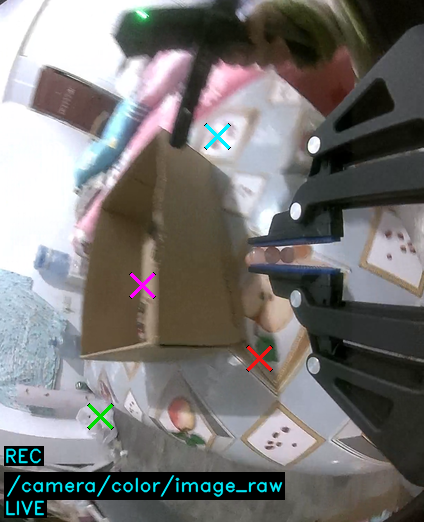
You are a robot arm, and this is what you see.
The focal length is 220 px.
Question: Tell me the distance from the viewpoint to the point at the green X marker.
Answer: 119 centimeters

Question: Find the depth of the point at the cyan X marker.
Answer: 35 centimeters

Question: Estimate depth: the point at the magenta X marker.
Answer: 39 centimeters

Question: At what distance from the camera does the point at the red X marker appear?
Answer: 20 centimeters

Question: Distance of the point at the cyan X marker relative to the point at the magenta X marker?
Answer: 32 centimeters

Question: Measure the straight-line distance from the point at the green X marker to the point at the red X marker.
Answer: 176 centimeters

